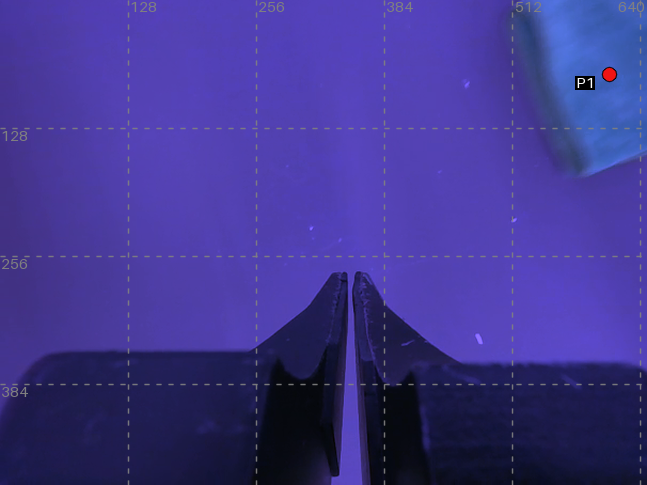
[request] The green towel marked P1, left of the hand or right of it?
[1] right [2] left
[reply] 1
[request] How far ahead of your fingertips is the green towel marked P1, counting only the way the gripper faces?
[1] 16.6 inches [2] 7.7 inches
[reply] 2
